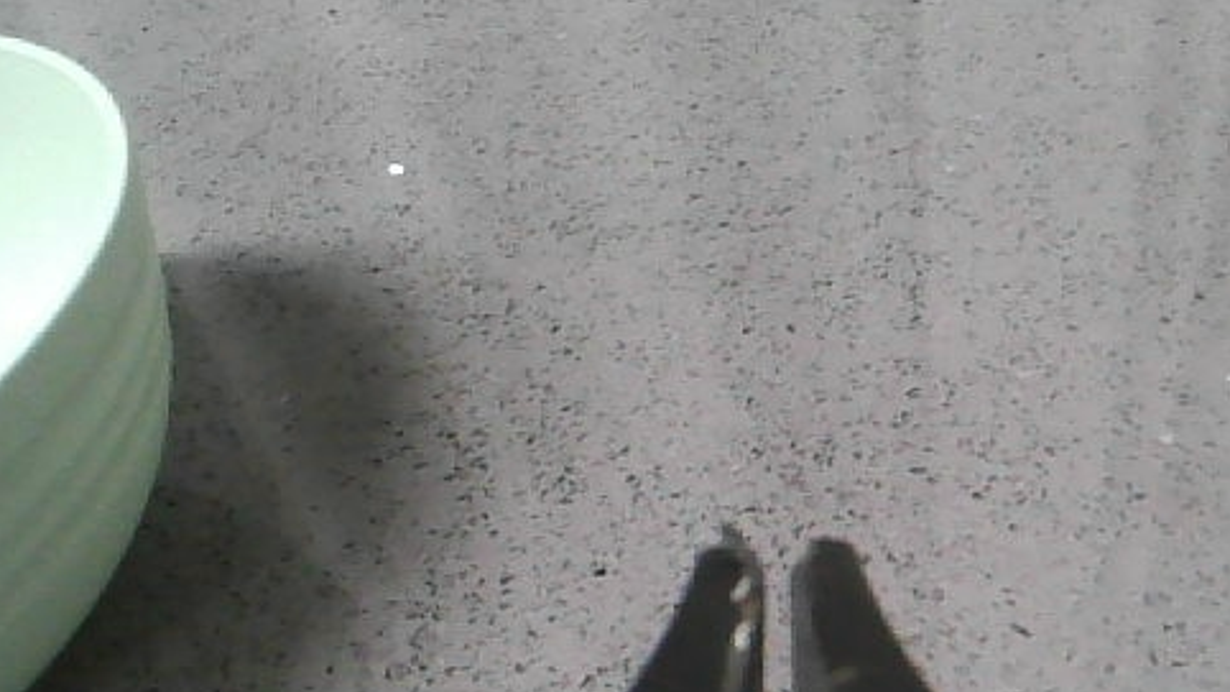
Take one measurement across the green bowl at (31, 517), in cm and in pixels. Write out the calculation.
True size ≈ 12.5 cm
Opposite edges: (52, 52), (52, 654)
Size in pixels = 654 - 52 = 602 px
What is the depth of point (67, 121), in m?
0.27
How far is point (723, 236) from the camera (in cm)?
35.6
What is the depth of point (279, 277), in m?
0.36
